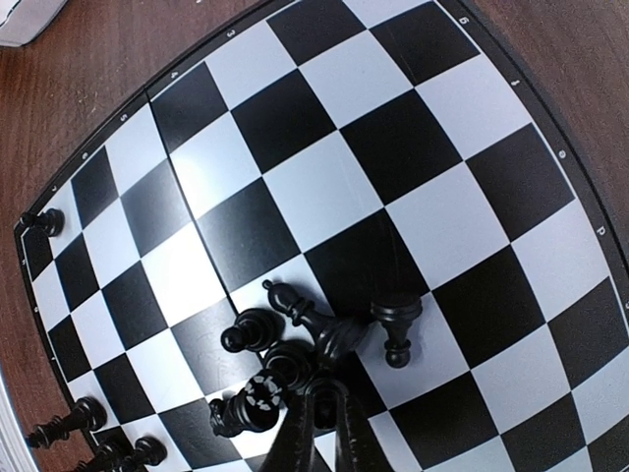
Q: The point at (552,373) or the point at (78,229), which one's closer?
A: The point at (552,373)
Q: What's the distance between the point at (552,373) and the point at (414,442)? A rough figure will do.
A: 0.06 meters
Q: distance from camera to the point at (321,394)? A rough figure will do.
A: 0.10 meters
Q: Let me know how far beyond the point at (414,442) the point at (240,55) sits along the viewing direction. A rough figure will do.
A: 0.02 meters
